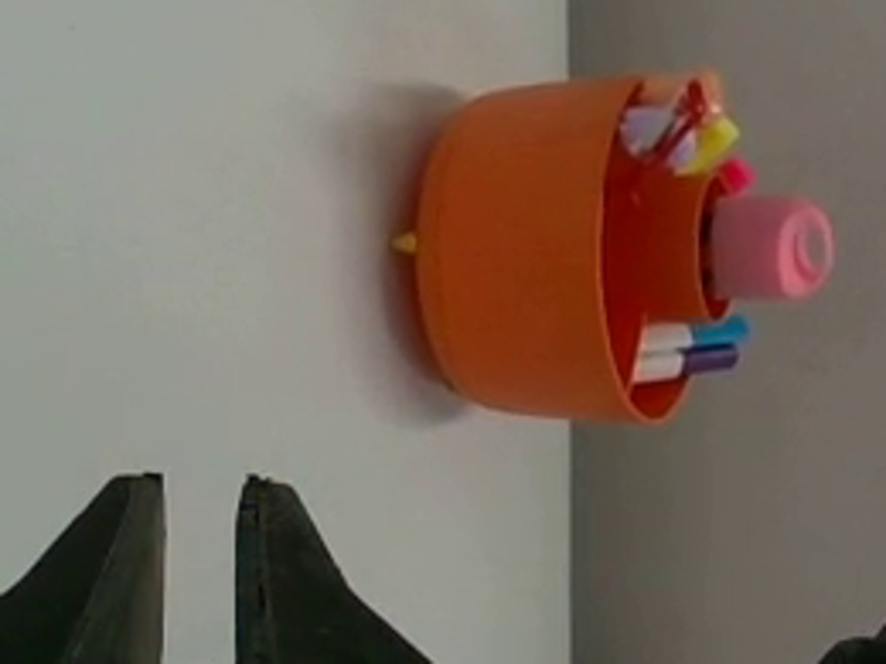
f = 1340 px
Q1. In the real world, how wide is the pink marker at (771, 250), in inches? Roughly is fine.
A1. 2 in.

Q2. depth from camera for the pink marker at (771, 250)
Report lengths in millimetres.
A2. 523 mm.

